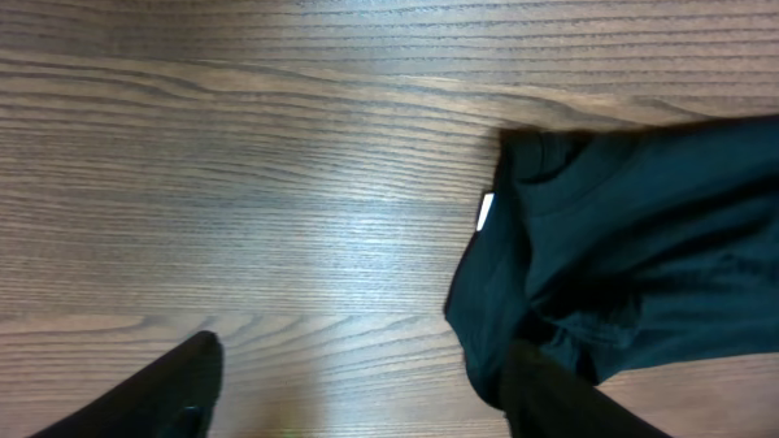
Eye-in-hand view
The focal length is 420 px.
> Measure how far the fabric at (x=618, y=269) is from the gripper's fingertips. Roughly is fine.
26 cm
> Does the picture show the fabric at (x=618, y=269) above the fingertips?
yes
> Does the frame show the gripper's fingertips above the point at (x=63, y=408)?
yes
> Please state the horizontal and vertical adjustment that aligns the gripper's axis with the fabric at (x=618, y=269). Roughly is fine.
right by 18 cm, down by 10 cm
